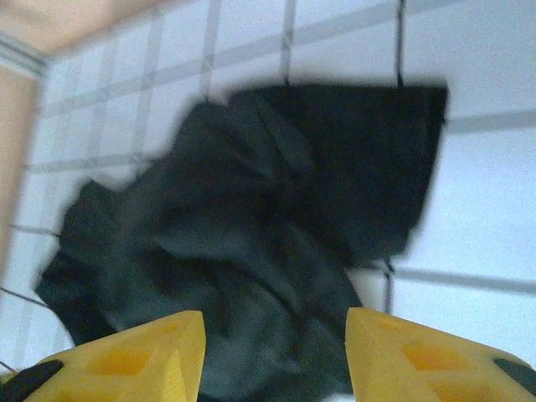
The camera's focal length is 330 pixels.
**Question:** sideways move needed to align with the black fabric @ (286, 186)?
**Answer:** right by 10 mm

